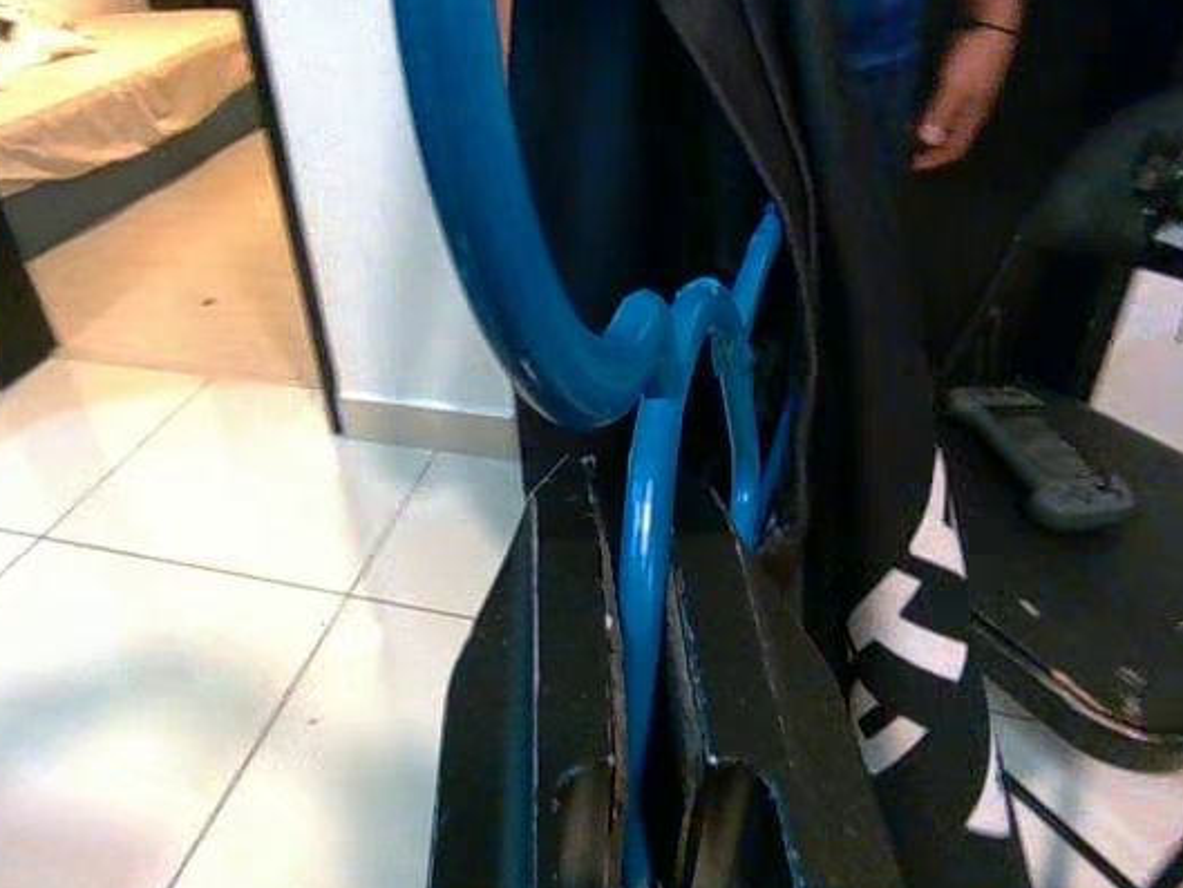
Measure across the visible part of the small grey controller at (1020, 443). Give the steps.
Real span ≈ 18.1 cm
Edges: (962, 387), (1105, 526)
Span in pixels = √((1105 - 962)² + (526 - 387)²) = 199 px
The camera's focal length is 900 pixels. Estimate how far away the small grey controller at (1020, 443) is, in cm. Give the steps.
Depth = focal length × real span / span in pixels = 900 × 18.1 / 199 = 81.9 cm
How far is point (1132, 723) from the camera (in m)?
0.622
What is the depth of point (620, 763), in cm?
6.4
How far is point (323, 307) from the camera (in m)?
1.354
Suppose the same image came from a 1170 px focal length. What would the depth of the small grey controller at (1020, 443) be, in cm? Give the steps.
Depth = focal length × real span / span in pixels = 1170 × 18.1 / 199 = 106.4 cm
